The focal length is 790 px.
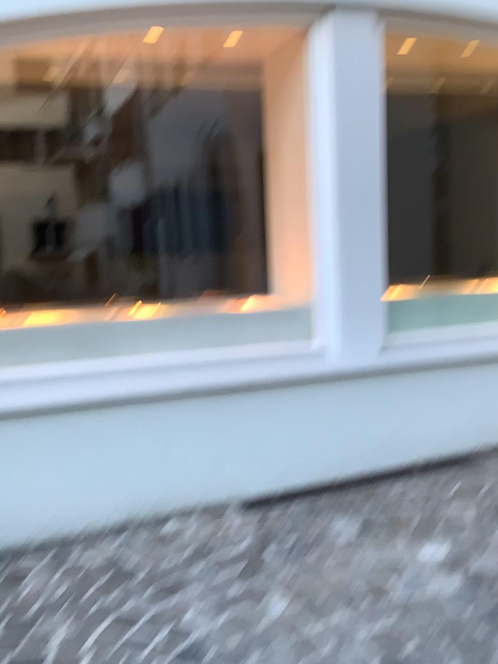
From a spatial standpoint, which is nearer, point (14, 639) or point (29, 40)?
point (14, 639)

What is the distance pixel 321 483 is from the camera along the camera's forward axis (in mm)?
3163

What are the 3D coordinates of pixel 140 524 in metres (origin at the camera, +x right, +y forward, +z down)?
(-0.39, 2.86, 0.70)

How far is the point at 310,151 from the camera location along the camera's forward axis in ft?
10.5

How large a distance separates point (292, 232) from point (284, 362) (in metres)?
0.61

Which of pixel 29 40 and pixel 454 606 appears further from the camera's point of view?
pixel 29 40

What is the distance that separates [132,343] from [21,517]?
0.73 metres

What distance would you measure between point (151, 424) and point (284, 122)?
54.1 inches

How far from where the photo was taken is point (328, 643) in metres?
2.04

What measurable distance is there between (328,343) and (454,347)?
593 mm

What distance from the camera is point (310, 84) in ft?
10.4

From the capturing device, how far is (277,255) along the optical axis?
3.38m

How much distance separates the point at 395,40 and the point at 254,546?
6.79ft

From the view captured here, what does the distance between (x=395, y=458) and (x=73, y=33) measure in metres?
2.00

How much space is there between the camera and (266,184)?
3.34 m

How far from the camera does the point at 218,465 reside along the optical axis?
304cm

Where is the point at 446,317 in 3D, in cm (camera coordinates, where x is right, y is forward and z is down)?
(84, 329, -6)

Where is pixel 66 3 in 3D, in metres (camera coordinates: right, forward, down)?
(-0.61, 2.69, -1.09)

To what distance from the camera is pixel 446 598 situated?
7.07 feet

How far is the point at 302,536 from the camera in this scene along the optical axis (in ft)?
8.96
